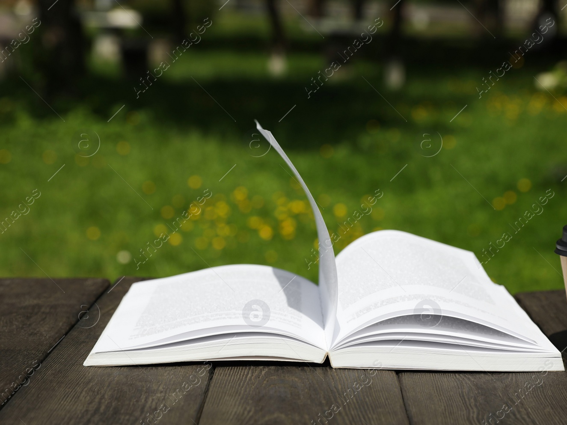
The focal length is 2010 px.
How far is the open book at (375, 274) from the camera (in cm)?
150.4
